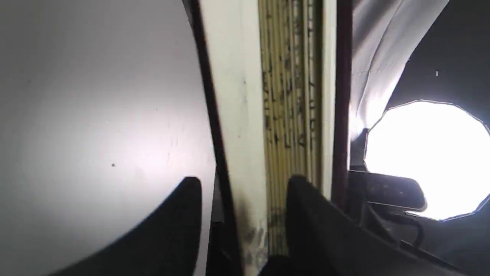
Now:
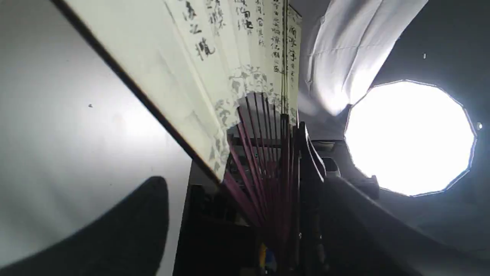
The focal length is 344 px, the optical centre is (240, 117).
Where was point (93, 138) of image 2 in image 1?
[117, 196]
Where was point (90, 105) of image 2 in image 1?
[113, 165]
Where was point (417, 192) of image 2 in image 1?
[446, 216]
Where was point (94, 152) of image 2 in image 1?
[118, 210]
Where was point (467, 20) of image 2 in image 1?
[477, 36]
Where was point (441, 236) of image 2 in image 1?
[476, 259]
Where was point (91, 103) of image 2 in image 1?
[114, 162]
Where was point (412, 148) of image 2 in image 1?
[436, 169]
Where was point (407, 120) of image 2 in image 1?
[428, 141]
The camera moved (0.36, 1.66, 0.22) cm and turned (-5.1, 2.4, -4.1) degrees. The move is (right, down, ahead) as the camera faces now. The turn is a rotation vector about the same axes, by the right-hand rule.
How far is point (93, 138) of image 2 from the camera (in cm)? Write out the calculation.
In image 1: (117, 196)
Lens distortion: small
Corrected for the turn = (117, 196) rotated by (5.1, -2.4, 4.1) degrees = (98, 156)
Disparity in y = 156 - 138 = 18 px
Pixels from centre = 156 - 117 = 39 px
Depth = (focal length * move down - pixels from centre * move ahead) / disparity = (344 * 1.66 - 39 * 0.22) / 18 = (571.04 - 8.58) / 18 = 562.46 / 18 = 31.2 cm
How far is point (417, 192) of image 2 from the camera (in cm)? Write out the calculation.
In image 1: (446, 216)
Lens distortion: small
Corrected for the turn = (446, 216) rotated by (5.1, -2.4, 4.1) degrees = (416, 195)
Disparity in y = 195 - 192 = 3 px, too small to triangulate
Depth ~ 275.2 cm
